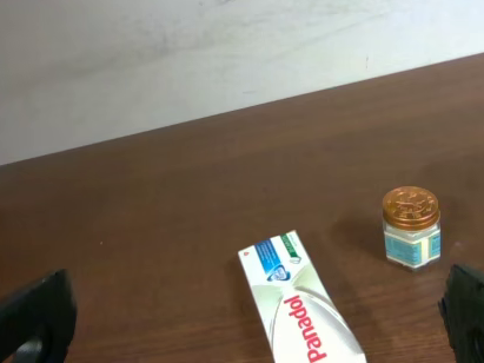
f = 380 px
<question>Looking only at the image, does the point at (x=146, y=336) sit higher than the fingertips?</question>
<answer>no</answer>
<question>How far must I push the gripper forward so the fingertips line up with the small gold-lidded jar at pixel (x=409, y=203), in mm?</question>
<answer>162 mm</answer>
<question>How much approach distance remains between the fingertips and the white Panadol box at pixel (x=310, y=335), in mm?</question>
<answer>90 mm</answer>
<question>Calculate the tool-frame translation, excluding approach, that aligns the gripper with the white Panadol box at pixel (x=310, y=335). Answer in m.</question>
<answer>0.030 m to the right, 0.131 m down</answer>
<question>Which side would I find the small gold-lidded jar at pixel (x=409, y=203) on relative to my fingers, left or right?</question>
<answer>right</answer>
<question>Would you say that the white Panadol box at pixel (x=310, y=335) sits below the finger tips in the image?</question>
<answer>yes</answer>
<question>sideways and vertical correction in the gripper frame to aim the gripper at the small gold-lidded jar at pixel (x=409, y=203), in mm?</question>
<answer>107 mm to the right, 83 mm down</answer>
